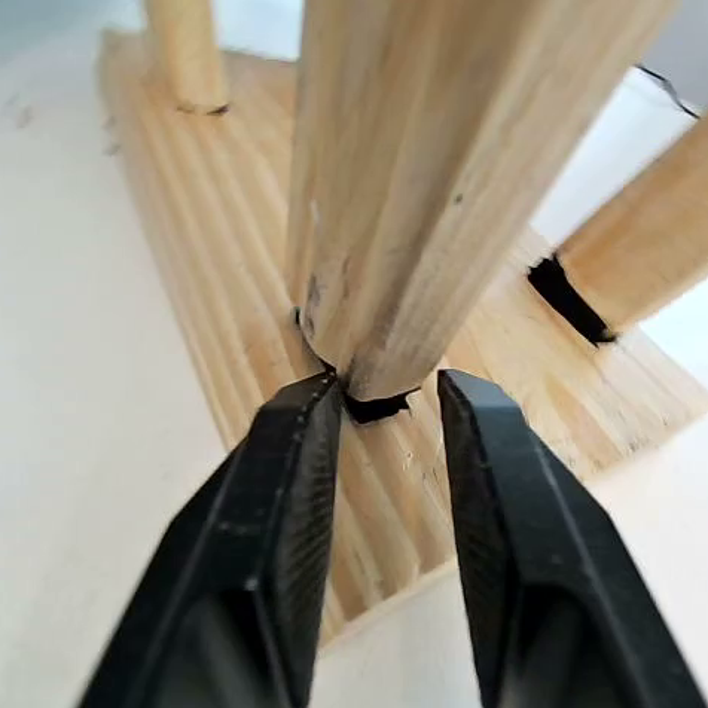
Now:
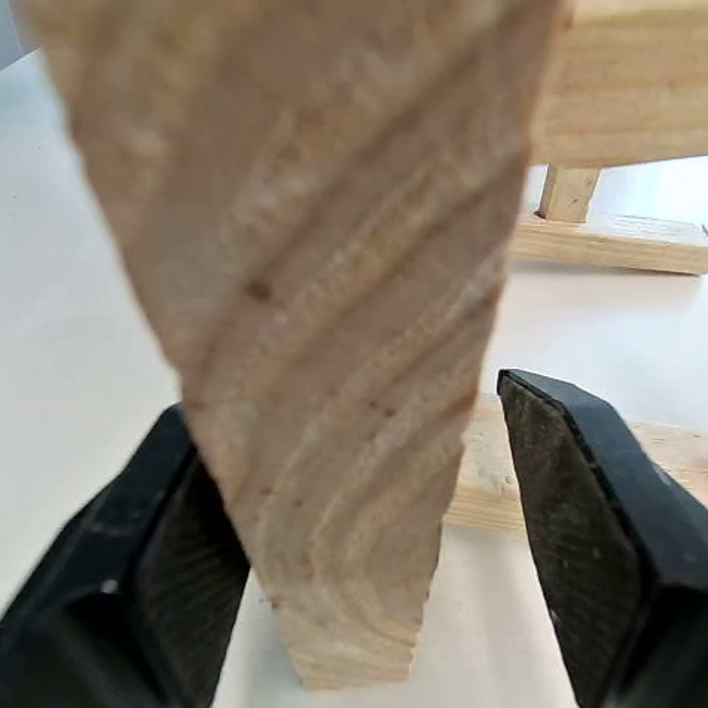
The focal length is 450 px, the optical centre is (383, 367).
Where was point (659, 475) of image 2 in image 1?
on the gripper
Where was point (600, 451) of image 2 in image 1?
on the gripper
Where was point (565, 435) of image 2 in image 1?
on the gripper
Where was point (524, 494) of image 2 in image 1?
on the gripper
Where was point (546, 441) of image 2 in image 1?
on the gripper
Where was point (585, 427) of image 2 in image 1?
on the gripper
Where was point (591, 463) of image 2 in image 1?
on the gripper
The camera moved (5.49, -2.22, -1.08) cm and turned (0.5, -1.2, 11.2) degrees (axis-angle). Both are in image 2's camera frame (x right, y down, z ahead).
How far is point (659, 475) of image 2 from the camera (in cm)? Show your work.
Match in image 1: it moves with the camera, so can't triangulate
Estimated depth ≈ 6.1 cm
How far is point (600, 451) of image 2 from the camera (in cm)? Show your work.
Match in image 1: it moves with the camera, so can't triangulate
Estimated depth ≈ 6.4 cm
